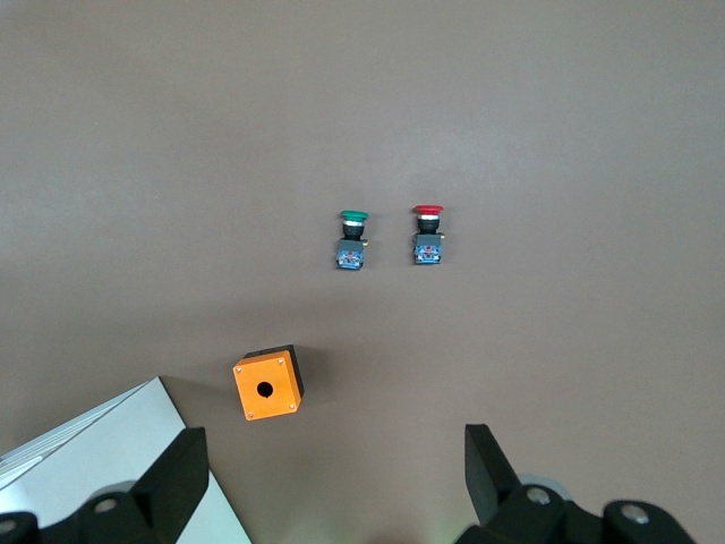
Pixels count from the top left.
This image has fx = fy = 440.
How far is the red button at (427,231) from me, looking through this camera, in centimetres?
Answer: 59.7 centimetres
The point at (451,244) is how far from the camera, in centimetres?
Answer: 61.6 centimetres
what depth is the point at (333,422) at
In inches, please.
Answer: 25.9 inches
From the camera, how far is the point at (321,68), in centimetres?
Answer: 58.9 centimetres
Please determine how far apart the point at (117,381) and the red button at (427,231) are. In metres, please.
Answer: 0.513 metres
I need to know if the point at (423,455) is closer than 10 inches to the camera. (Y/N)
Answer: N
